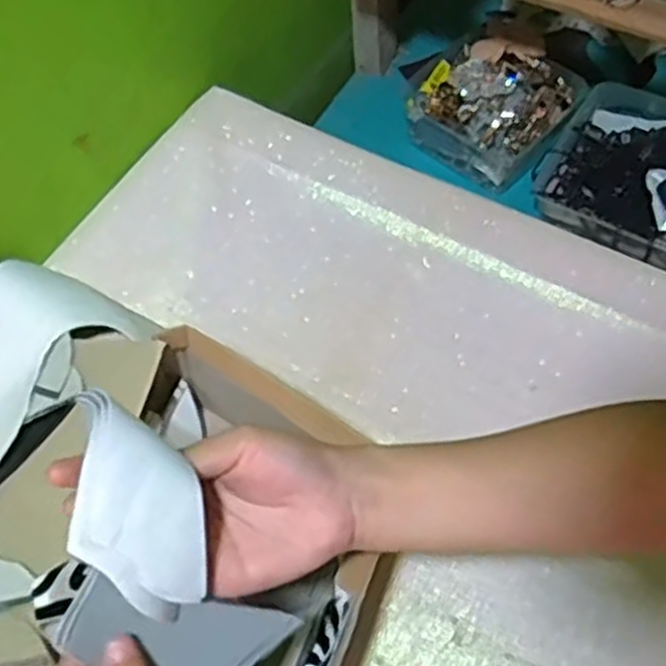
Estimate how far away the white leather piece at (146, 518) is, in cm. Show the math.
Endpoints: (86, 391), (166, 619)
Physical size ≈ 10.7 cm
Size in the image = √((166 − 86)² + (619 − 391)²) = 242 px
Focal length ≈ 800 px
Depth = focal length × physical size / size in the image = 800 × 10.7 / 242 = 35.4 cm
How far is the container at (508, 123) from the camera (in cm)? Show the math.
Endpoints: (543, 56), (454, 167)
Physical size ≈ 16.1 cm
Size in the image = √((543 − 454)² + (167 − 56)²) = 142 px
Depth = focal length × physical size / size in the image = 800 × 16.1 / 142 = 90.7 cm
